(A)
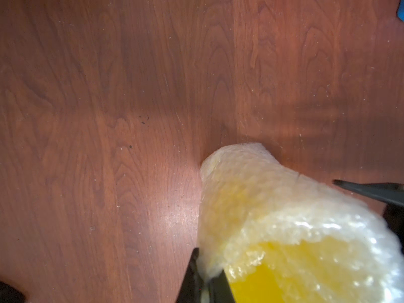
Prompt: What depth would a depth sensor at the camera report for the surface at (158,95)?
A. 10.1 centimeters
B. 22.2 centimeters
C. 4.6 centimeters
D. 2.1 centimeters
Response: B

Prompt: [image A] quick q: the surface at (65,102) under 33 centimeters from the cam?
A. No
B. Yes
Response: B

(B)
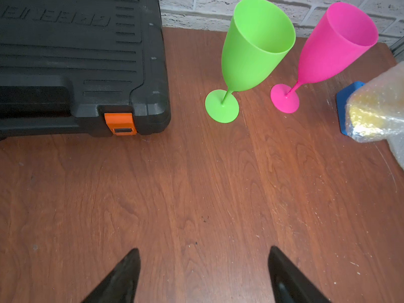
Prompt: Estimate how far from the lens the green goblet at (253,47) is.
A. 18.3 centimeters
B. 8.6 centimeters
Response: A

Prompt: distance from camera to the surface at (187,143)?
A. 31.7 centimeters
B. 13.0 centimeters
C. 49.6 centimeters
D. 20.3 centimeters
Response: A

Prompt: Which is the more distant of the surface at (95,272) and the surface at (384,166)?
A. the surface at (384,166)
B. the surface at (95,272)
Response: A

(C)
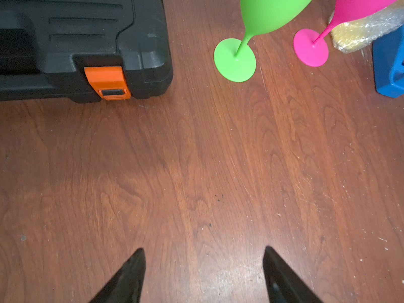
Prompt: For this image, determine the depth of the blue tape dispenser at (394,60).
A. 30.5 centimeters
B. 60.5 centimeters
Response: A

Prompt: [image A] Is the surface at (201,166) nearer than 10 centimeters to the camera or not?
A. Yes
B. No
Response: B

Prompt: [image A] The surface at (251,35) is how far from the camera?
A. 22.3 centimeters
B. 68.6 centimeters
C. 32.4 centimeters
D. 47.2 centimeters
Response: A

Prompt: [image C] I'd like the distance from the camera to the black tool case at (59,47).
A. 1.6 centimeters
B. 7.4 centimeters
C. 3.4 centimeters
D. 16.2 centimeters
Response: D

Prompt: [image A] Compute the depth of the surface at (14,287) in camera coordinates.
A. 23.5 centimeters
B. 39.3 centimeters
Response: A

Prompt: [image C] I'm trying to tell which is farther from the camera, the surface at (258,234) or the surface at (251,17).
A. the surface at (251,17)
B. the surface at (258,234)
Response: B

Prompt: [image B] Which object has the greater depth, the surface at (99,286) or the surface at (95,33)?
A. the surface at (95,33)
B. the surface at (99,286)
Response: A

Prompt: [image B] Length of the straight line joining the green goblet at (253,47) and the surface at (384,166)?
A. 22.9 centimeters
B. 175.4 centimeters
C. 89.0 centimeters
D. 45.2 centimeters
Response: D

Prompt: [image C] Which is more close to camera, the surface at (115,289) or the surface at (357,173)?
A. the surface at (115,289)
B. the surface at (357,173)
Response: A

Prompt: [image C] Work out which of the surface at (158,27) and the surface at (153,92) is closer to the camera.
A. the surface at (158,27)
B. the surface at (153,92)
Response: A

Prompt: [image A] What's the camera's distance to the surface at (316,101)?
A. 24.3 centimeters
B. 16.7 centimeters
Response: A

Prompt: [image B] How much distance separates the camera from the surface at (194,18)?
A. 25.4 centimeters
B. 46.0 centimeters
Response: B

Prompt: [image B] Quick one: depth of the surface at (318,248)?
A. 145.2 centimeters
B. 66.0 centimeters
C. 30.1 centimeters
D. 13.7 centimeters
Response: C

